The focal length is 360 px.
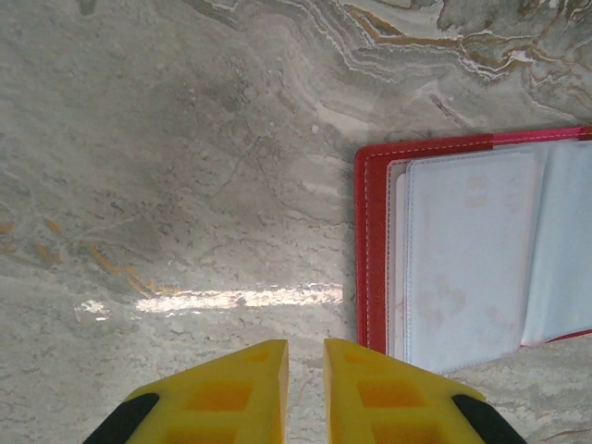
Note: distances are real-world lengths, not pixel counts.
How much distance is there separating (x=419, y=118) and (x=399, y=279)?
61 mm

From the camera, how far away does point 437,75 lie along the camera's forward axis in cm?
12.9

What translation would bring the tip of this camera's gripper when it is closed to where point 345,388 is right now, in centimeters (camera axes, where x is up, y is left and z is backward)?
(0.5, -0.7, 2.8)

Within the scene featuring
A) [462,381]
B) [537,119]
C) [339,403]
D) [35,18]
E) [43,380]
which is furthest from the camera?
[462,381]

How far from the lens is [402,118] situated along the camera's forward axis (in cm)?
13.1

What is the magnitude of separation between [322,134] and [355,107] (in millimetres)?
15

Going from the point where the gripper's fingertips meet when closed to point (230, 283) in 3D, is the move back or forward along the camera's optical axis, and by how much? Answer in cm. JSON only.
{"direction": "forward", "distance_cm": 3.9}

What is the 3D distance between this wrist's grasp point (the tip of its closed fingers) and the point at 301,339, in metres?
0.055

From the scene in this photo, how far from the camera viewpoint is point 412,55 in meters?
0.125

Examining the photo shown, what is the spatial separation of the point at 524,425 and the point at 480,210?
14.3 cm

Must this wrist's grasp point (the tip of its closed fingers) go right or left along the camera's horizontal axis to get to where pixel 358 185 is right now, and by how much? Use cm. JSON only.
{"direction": "right", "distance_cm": 1.9}

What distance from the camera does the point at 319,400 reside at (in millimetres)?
158

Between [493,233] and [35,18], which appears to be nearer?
[35,18]

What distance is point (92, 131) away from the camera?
10.7cm

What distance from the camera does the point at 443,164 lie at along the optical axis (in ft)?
0.427

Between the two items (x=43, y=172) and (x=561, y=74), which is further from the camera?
(x=561, y=74)

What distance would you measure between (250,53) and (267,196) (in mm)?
46

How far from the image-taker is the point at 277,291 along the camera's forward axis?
137 mm

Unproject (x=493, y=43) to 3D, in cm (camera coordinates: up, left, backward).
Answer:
(6.6, -7.0, -13.1)

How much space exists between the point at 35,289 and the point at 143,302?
33 millimetres

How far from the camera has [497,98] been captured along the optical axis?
13.8cm

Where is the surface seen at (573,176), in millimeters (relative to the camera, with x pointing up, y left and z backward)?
(19, -112, -147)

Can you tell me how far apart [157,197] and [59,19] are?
0.054 m

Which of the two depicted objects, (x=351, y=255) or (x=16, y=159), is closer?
(x=16, y=159)

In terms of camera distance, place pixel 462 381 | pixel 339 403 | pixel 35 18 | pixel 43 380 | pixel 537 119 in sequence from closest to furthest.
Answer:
pixel 339 403
pixel 35 18
pixel 43 380
pixel 537 119
pixel 462 381

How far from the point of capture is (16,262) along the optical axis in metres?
0.112

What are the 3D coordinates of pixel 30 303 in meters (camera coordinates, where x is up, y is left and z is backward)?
(-0.026, 0.087, -0.116)
